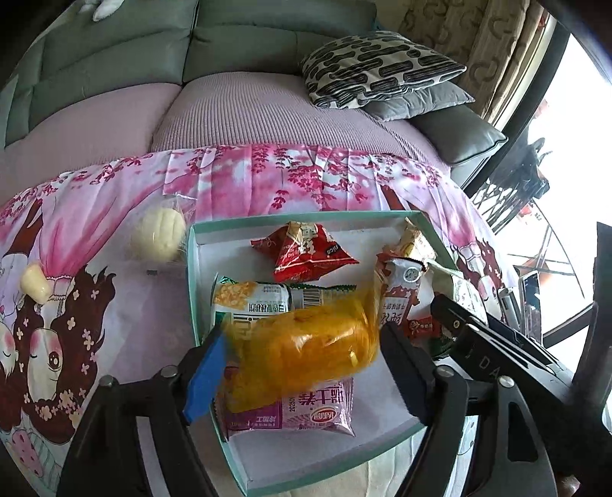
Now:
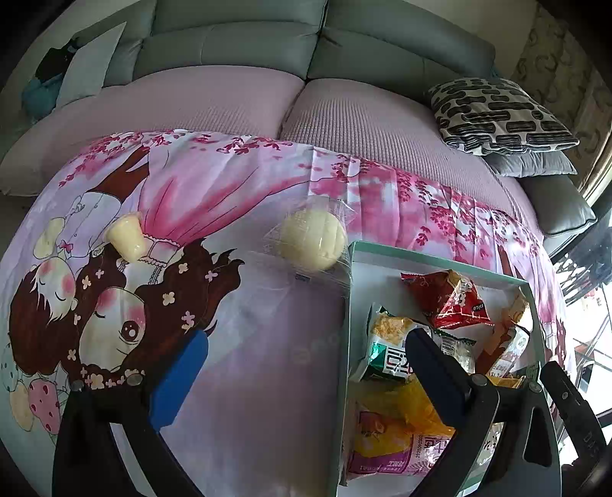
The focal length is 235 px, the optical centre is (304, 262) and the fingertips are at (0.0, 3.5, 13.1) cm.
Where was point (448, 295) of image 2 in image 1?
[287, 247]
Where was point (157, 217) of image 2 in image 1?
[53, 259]
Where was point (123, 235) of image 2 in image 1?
[31, 283]
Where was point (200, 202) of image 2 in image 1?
[81, 235]
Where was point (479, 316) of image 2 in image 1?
[337, 259]
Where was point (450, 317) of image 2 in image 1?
[296, 268]
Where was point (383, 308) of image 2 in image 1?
[226, 278]
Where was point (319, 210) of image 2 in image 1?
[152, 209]
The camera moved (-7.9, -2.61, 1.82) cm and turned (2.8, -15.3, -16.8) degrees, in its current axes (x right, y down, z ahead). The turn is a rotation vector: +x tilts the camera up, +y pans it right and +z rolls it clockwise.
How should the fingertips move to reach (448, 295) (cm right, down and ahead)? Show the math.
Match in image 1: (287, 247)
Lens distortion: too large to triangulate
Depth ≈ 16.4 cm
Right of the camera ≈ 11.7 cm
Down from the camera ≈ 2.7 cm
Offset = (right, down, depth) - fingertips = (11.7, 2.7, 16.4) - (0.0, 3.5, 13.1) = (11.7, -0.8, 3.3) cm
Is that point where the fingertips would close? no
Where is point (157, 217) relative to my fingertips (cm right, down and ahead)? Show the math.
Match in image 1: (53, 259)
Lens distortion: too large to triangulate
Depth ≈ 21.3 cm
Right of the camera ≈ -15.9 cm
Down from the camera ≈ -4.9 cm
Offset = (right, down, depth) - fingertips = (-15.9, -4.9, 21.3) - (0.0, 3.5, 13.1) = (-15.9, -8.4, 8.2) cm
Is that point where the fingertips would close? no
